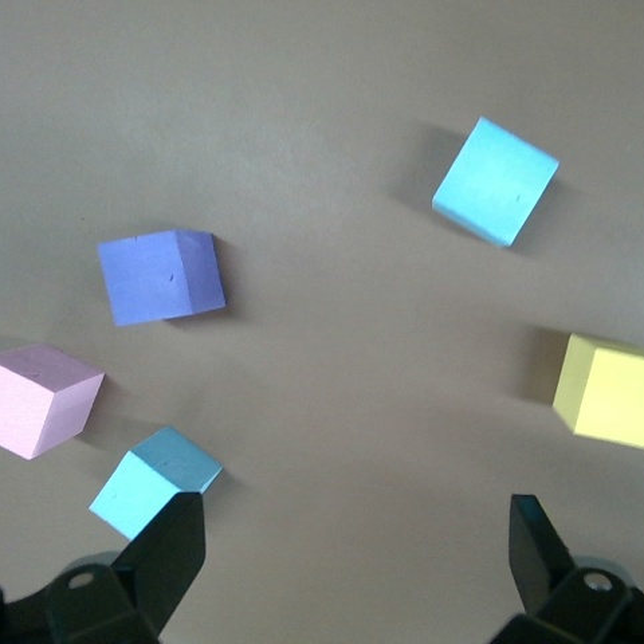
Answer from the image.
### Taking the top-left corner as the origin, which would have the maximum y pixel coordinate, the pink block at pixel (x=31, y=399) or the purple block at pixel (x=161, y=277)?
the pink block

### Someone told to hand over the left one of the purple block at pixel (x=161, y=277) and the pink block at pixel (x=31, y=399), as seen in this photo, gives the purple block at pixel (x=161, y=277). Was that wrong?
yes

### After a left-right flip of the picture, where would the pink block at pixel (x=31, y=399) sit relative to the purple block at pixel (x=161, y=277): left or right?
right

